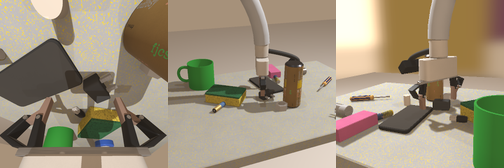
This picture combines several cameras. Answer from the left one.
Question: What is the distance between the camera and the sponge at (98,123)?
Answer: It's 15 cm away.

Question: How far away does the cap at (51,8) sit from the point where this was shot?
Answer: It's roughly 5 cm from the lens.

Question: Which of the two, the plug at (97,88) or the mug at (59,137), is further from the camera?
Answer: That's the mug.

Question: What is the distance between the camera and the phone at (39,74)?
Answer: The phone at (39,74) sits about 10 cm away.

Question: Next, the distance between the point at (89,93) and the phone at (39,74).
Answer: My estimate is 7 cm.

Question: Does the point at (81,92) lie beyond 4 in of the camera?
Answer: yes

